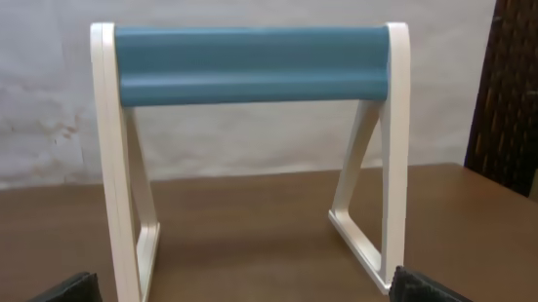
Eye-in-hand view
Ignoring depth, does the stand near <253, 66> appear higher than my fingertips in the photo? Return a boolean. True.
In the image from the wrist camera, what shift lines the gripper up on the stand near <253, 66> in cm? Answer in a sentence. The offset is 0.1 cm right and 2.3 cm up.
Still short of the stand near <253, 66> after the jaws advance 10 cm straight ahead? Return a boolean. true
